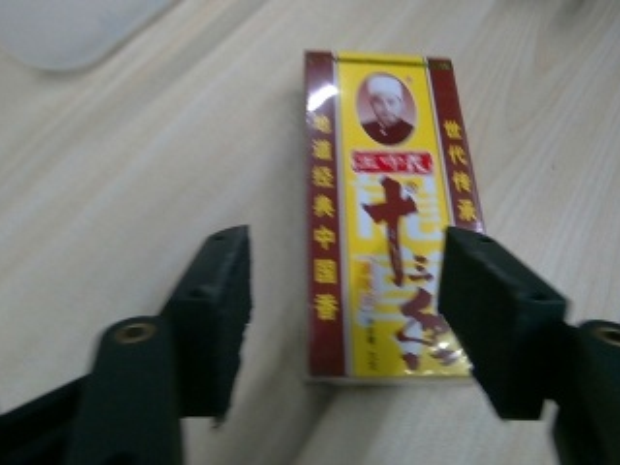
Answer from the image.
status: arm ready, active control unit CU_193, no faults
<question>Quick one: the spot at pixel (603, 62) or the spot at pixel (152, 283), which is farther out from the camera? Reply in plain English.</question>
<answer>For the spot at pixel (152, 283) versus the spot at pixel (603, 62), the deeper object is the spot at pixel (603, 62).</answer>
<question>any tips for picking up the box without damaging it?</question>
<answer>squeeze gently by its long sides</answer>
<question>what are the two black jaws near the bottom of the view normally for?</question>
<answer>they're for gripping things and picking them up.</answer>
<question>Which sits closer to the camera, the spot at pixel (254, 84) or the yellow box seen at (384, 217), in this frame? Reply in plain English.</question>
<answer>The nearer to the camera, of the spot at pixel (254, 84) and the yellow box seen at (384, 217), is the yellow box seen at (384, 217).</answer>
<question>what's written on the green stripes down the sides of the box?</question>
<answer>the stripes are actually dark reddish brown, with yellow chinese characters on them.</answer>
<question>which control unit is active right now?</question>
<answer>CU_193</answer>
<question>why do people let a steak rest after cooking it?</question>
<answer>resting helps the meat hold on to its juices when you cut it.</answer>
